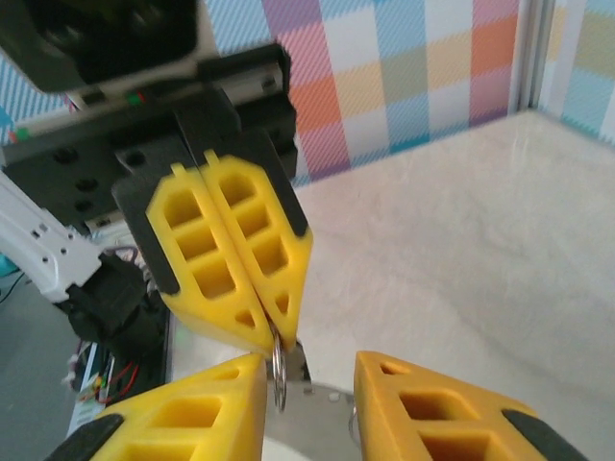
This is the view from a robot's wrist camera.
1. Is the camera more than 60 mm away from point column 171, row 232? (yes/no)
yes
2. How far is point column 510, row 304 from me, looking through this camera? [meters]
0.426 m
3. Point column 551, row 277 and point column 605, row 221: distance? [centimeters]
12.5 cm
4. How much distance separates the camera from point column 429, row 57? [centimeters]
68.2 cm
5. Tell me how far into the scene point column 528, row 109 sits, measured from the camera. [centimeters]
76.5 cm
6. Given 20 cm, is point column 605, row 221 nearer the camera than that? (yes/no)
no
